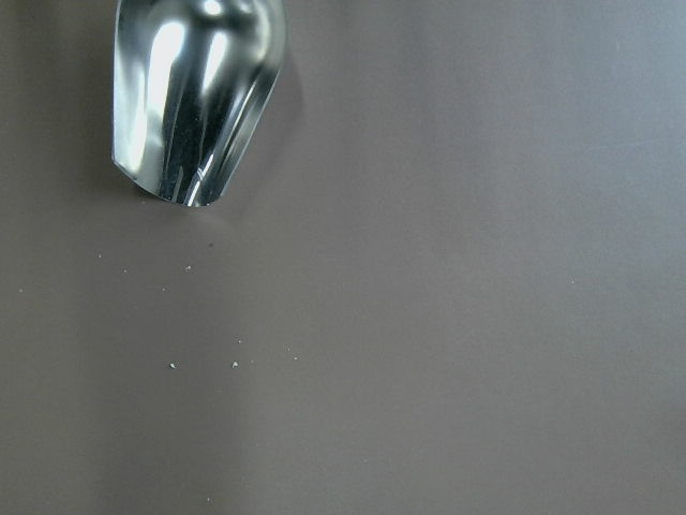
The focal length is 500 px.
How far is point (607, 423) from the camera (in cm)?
32.1
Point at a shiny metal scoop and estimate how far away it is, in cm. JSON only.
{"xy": [193, 97], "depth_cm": 29.1}
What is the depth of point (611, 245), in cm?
32.1
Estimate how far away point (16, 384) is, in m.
0.31
